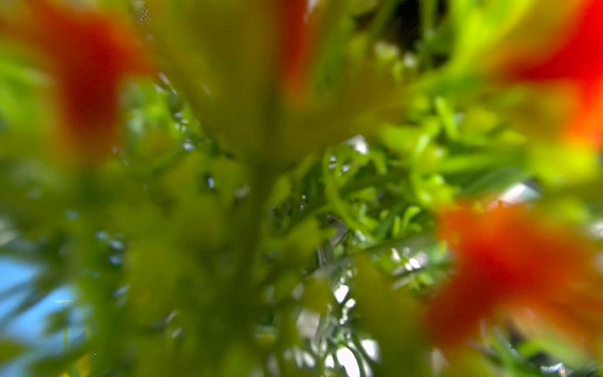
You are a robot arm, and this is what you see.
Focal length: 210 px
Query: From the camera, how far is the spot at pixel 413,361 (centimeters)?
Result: 4.4 centimeters
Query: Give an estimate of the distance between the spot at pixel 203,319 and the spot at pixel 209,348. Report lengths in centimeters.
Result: 2.8 centimeters
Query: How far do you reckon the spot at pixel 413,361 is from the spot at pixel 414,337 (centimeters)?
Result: 0.5 centimeters
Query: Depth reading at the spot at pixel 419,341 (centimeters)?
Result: 4.4 centimeters
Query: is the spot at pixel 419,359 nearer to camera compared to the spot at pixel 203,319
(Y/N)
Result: Y
